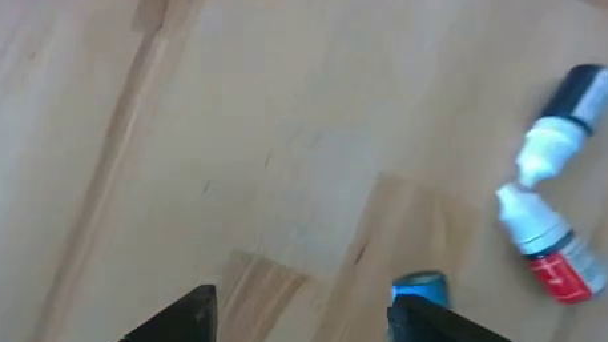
remaining stroke from the jaw tips to the tiny bottle at (567,268): 0.04 meters
lateral correction for the tiny bottle at (567,268): right 0.10 meters
